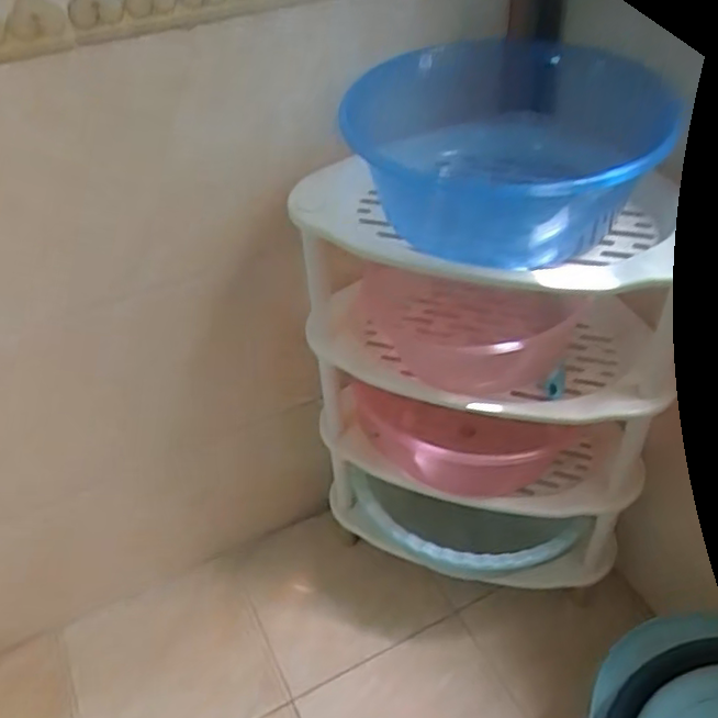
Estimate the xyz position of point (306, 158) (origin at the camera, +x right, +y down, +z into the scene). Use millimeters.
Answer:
(-63, -243, 853)

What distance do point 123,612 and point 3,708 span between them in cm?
21.5

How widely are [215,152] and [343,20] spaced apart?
0.221m

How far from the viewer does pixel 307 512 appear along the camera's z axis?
4.248 ft

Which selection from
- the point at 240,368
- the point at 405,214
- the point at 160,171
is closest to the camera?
the point at 160,171

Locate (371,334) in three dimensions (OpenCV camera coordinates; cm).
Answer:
(1.8, -3.5, 99.6)

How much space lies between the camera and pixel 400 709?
1.080 meters

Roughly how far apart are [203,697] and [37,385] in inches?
21.74

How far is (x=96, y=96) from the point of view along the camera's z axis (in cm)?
70.7

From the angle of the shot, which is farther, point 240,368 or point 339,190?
point 240,368

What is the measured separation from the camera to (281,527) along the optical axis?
1281 mm

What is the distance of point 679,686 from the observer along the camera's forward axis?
84.4cm

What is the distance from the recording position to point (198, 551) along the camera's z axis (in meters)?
1.205

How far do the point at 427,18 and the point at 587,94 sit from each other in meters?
0.228

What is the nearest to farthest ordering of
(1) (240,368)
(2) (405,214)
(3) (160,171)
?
1. (3) (160,171)
2. (2) (405,214)
3. (1) (240,368)

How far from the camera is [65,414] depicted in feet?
3.258

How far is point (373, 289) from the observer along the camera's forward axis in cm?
101.5

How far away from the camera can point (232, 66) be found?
74.0 centimetres

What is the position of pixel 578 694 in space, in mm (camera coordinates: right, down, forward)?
(336, 515, 1081)

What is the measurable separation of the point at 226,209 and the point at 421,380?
333mm

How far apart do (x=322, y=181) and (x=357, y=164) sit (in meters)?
0.055

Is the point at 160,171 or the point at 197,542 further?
the point at 197,542

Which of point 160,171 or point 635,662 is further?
point 635,662
